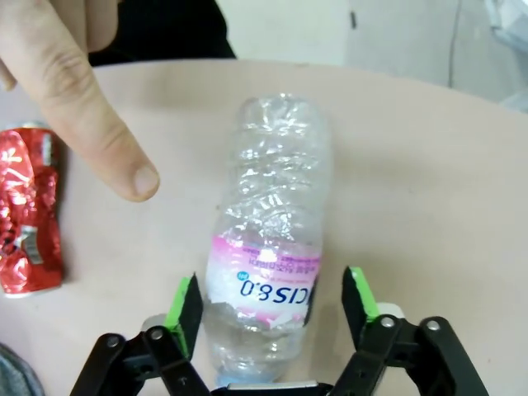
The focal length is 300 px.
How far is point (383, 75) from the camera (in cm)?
16.8
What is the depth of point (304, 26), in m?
1.04
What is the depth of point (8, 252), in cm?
15.5
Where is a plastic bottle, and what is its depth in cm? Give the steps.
Position in the image: (268, 207)
Opposite edges: (214, 231), (321, 251)
Apparent size = sqrt((321 - 214)**2 + (251 - 231)**2) = 109 px
Real size ~ 5.1 cm
Distance from the camera = focal length * real size / apparent size = 300 * 5.1 / 109 = 14.0 cm
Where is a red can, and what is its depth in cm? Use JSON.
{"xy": [29, 214], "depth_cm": 16.7}
